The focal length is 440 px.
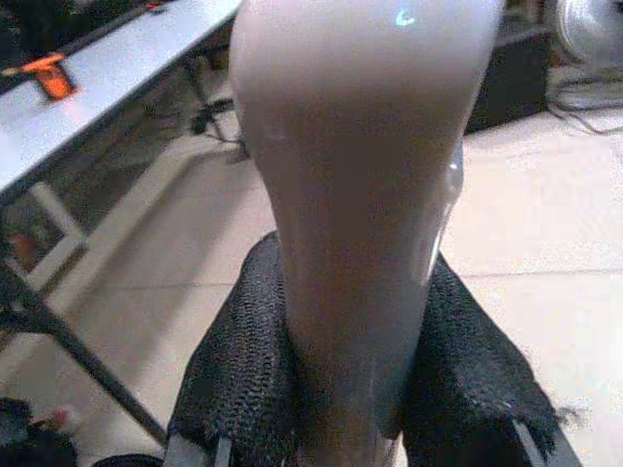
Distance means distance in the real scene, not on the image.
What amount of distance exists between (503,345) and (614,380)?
3.113ft

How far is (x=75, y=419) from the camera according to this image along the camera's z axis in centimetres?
103.4

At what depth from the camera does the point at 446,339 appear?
0.205 ft

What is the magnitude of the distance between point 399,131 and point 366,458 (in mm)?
54

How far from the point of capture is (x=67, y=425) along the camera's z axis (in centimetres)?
101.4

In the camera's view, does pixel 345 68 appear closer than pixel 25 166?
Yes

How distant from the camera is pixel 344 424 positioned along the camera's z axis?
6.8 centimetres

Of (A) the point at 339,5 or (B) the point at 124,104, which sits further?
(B) the point at 124,104

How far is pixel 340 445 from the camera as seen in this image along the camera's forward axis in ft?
0.237

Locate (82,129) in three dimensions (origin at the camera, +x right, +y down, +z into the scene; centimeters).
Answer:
(-36.1, -16.4, 68.8)

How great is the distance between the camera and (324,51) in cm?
5.5

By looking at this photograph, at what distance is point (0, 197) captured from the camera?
1.863 feet

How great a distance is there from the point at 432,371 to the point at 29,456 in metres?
1.046

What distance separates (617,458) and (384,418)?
2.916 feet

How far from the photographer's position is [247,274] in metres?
0.074

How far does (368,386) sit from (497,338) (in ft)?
0.065

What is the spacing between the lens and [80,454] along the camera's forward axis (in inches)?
39.13

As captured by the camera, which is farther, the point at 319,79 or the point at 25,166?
the point at 25,166

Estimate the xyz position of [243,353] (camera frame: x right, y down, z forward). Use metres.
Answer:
(-0.009, 0.016, 0.061)

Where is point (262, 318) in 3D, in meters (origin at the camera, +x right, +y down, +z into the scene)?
(-0.007, 0.012, 0.065)

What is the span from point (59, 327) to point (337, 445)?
0.751 meters
